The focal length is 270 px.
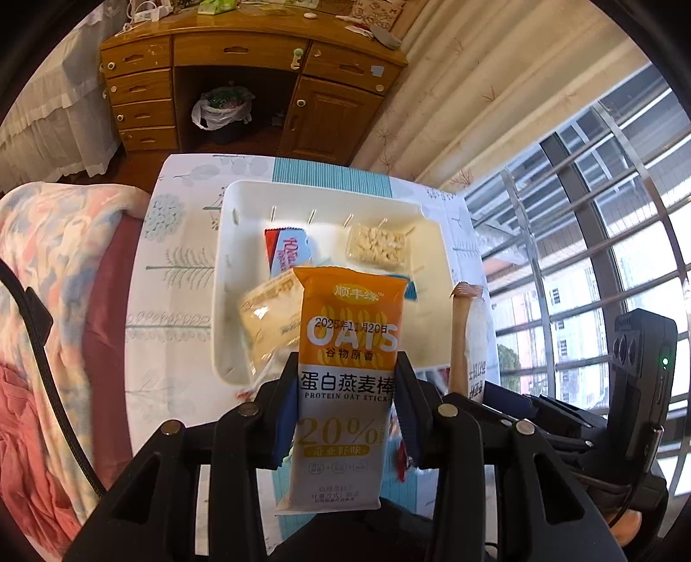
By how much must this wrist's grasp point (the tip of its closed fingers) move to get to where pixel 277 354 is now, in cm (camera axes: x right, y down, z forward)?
(-6.4, 2.4, 11.7)

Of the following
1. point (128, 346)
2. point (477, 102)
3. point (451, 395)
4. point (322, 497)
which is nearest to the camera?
point (322, 497)

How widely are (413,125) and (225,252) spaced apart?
633mm

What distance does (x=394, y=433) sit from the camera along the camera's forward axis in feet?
1.114

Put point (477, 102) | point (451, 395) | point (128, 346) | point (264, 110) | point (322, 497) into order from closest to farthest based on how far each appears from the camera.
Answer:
1. point (322, 497)
2. point (451, 395)
3. point (128, 346)
4. point (477, 102)
5. point (264, 110)

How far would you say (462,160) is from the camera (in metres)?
0.491

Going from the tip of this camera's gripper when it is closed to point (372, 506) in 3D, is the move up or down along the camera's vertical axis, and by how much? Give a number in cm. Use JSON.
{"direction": "down", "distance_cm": 6.9}

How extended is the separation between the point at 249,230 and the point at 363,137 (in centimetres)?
89.3

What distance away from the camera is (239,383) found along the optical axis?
0.238 m

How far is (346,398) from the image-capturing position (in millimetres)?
101

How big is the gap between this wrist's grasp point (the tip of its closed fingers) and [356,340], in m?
0.030

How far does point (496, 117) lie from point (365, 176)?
299mm

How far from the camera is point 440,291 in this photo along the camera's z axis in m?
0.383

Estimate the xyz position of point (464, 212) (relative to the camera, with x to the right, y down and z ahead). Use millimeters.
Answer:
(285, -191, 562)

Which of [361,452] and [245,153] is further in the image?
[245,153]

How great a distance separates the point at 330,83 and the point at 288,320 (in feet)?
3.020

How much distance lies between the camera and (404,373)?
0.329 ft

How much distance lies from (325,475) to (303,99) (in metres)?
1.091

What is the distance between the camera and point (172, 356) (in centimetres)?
29.0

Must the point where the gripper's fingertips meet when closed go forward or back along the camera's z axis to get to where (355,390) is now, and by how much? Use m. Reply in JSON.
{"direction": "back", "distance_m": 0.028}

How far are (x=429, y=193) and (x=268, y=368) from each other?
19.15 inches

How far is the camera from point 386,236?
1.371 feet

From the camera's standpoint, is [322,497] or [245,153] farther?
[245,153]

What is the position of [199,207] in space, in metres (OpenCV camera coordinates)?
(-0.225, -0.133, 0.355)

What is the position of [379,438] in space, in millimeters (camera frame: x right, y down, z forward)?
(16, 63, 102)

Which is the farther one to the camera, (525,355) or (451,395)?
(525,355)

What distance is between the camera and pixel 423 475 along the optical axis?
356mm
